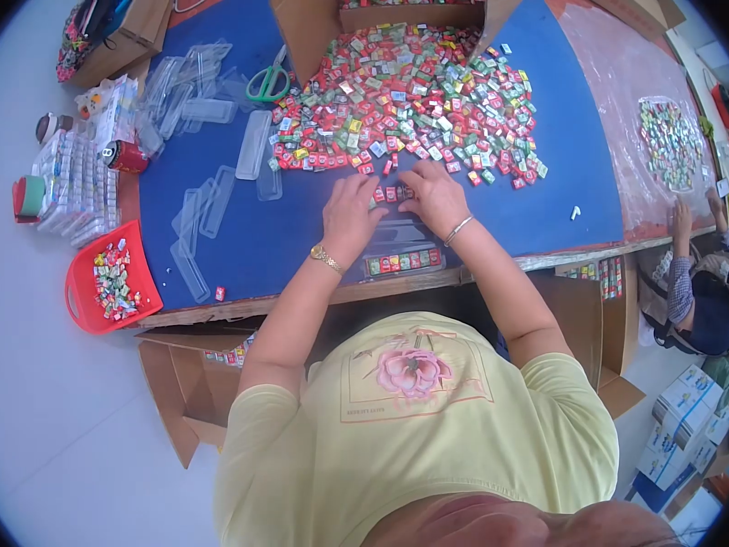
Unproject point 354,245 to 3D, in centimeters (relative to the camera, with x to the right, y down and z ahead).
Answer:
(-1.4, -4.1, 40.6)

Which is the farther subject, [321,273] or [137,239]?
[137,239]

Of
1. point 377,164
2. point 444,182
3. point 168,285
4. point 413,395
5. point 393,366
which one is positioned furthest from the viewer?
point 168,285

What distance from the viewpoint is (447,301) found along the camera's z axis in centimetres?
53.6

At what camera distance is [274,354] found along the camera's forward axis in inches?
13.52

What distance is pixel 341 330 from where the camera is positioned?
46.0cm

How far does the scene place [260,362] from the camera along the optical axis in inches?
13.35

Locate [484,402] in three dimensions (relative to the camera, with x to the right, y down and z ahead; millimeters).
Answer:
(110, 116, 219)

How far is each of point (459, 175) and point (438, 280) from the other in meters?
0.19

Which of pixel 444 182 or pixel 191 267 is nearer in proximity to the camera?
pixel 444 182

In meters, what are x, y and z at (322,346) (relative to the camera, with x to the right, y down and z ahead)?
(-0.064, 0.111, 0.418)

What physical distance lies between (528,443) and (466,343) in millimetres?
142

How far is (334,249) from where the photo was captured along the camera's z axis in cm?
40.1

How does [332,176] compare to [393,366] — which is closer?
[393,366]

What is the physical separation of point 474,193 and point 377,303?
280mm

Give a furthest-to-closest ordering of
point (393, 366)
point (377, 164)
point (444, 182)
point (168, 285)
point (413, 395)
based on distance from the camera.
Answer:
1. point (168, 285)
2. point (377, 164)
3. point (444, 182)
4. point (393, 366)
5. point (413, 395)

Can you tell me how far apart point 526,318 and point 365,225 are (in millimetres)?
274

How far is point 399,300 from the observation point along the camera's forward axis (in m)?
0.55

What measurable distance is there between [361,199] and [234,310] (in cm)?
30.6

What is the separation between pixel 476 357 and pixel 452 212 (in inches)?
8.09

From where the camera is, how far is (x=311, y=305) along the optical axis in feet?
1.28

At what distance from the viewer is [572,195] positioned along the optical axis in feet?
1.47

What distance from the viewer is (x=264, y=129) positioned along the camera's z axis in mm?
453
